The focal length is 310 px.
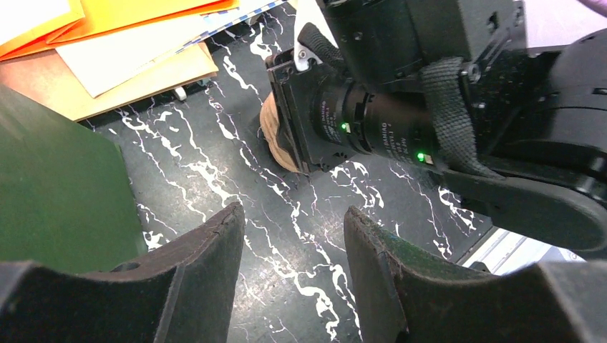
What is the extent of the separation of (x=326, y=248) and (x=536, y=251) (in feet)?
1.257

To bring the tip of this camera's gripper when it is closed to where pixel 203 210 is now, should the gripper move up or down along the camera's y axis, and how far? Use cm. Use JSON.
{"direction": "down", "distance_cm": 2.7}

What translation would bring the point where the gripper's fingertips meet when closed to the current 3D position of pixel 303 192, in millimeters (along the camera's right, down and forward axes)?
(9, 7, 273)

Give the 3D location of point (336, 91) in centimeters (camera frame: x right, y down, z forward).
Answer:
(2.5, -5.5, 20.5)

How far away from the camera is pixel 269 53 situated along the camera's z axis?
0.436m

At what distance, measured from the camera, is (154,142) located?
379mm

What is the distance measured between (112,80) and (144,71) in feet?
0.111

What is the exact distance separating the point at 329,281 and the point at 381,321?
1.145ft

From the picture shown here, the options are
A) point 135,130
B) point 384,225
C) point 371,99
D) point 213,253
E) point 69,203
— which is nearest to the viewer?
point 213,253

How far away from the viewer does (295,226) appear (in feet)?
1.358

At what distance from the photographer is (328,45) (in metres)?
0.221

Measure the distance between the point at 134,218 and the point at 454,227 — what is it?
45.3 centimetres

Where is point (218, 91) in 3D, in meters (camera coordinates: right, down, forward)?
(-0.105, -0.110, 0.409)

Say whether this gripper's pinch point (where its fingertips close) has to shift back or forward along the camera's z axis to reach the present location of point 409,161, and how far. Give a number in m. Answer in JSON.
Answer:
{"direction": "forward", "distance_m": 0.023}

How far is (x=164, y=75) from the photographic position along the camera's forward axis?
353mm

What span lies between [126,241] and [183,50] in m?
0.223

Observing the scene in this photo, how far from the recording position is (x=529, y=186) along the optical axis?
107 millimetres

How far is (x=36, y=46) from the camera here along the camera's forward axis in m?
0.315

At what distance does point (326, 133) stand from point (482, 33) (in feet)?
0.400

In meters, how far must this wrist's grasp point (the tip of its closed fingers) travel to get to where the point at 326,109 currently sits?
0.091

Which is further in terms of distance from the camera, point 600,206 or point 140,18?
point 140,18

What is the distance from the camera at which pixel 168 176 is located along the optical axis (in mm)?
378

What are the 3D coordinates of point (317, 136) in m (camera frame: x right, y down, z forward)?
(0.015, -0.029, 0.238)

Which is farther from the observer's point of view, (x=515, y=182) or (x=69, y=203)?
(x=69, y=203)

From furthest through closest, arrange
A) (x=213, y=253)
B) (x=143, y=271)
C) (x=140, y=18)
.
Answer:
1. (x=140, y=18)
2. (x=213, y=253)
3. (x=143, y=271)

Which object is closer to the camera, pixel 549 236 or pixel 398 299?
pixel 398 299

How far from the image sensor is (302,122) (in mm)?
228
